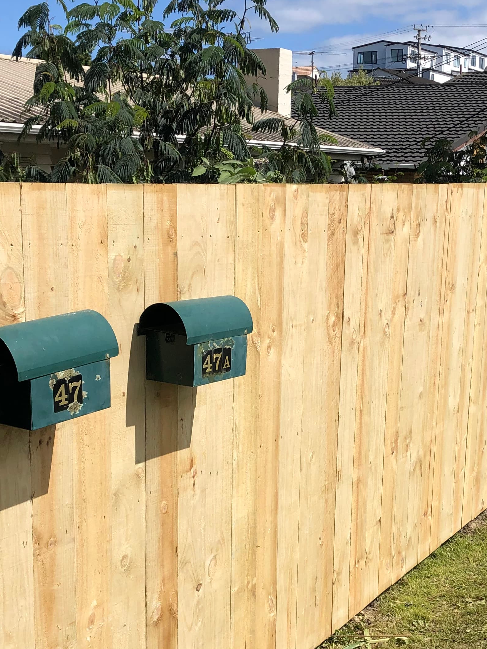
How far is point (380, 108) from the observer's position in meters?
25.0

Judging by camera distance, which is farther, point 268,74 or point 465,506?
point 268,74

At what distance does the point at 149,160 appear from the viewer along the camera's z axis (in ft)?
28.7

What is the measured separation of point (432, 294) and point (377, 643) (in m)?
1.57

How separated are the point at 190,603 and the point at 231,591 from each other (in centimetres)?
24

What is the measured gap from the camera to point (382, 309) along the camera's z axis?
3.89 m

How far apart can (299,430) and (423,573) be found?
1514 millimetres

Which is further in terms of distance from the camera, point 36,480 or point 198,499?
point 198,499

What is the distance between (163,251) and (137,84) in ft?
21.1

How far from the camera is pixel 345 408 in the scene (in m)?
3.70

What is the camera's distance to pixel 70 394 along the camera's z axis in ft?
7.30

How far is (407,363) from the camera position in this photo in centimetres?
413

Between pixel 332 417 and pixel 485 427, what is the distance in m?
1.78

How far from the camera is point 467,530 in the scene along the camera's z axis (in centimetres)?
504

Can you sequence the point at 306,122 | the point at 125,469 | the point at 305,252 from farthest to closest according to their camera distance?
the point at 306,122, the point at 305,252, the point at 125,469

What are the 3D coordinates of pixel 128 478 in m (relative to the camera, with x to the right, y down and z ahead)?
(-0.32, 0.43, 2.61)

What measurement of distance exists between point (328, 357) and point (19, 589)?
165 cm

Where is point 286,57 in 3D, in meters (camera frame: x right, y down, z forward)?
(0.84, -5.05, 18.36)

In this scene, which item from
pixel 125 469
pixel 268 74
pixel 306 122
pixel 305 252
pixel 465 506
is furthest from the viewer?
pixel 268 74

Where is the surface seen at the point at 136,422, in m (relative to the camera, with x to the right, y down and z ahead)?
(-0.30, 0.28, 2.63)

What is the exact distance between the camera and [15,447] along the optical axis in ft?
7.24

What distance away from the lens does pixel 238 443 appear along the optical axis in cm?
310

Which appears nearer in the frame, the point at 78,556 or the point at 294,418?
the point at 78,556
